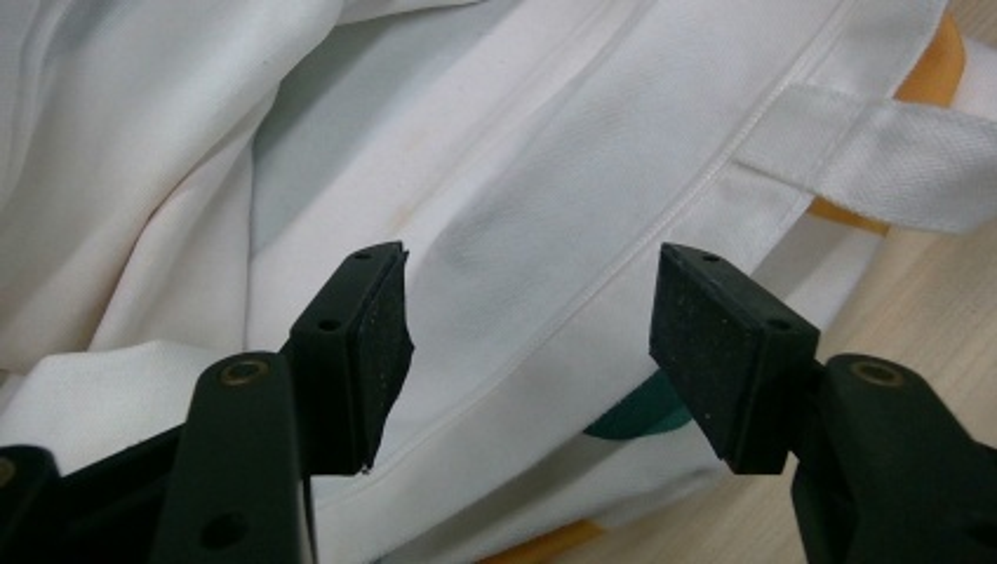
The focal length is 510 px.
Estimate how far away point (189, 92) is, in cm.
16.3
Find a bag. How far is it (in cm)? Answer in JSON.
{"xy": [534, 135], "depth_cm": 15.2}
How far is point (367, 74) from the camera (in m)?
0.204
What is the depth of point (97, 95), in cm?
16.0
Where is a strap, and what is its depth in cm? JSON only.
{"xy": [894, 158], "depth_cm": 10.3}
